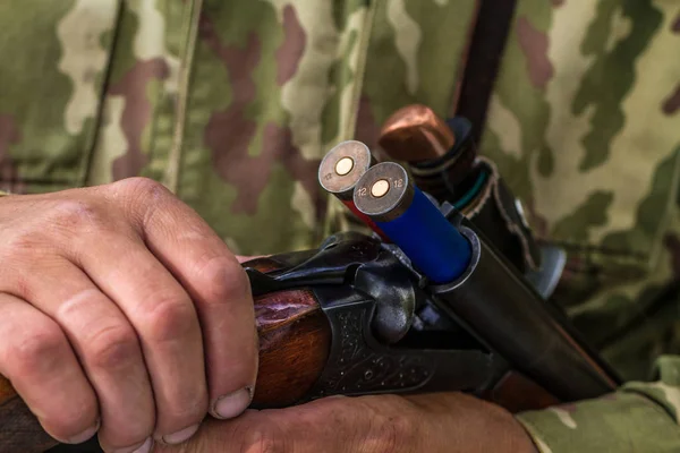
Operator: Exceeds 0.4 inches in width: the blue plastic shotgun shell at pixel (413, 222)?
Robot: yes
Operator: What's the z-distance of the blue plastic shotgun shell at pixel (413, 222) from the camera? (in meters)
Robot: 0.424 meters
